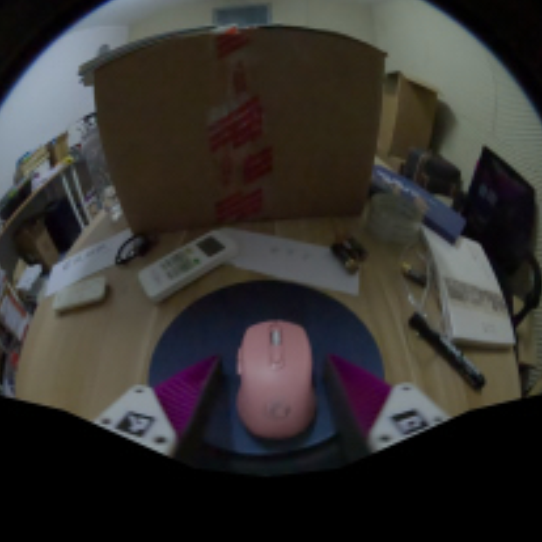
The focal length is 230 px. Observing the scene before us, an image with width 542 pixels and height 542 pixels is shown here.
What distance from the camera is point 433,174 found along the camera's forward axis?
1.198 m

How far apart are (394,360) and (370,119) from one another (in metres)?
0.320

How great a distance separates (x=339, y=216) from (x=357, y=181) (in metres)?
0.072

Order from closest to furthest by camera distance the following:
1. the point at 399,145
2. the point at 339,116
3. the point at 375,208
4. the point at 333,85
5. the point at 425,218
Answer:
the point at 333,85 → the point at 339,116 → the point at 375,208 → the point at 425,218 → the point at 399,145

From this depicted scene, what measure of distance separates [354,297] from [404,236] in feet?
0.494

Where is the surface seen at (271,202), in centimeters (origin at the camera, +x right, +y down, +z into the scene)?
(0.0, -10.6, 34.6)

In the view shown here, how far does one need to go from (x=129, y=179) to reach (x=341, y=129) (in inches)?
12.38

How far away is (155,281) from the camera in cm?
25.8

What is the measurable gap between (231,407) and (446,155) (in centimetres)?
224.0

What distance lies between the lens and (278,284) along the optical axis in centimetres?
27.0

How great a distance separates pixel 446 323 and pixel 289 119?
0.328 m

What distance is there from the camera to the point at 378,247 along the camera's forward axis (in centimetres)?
33.1

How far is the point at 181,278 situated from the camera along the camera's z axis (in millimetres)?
262

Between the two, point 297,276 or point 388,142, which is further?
point 388,142

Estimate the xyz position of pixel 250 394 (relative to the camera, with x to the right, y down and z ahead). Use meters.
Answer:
(-0.015, 0.092, 0.153)

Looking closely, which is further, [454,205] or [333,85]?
[454,205]

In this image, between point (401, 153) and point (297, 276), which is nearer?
point (297, 276)

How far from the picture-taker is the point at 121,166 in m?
0.250

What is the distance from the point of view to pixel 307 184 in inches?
13.03

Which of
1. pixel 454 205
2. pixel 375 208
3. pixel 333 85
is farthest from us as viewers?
pixel 454 205

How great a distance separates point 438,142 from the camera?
1378 millimetres

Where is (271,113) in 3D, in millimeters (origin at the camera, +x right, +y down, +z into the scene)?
(1, -200, 242)

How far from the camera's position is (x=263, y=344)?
0.612 feet
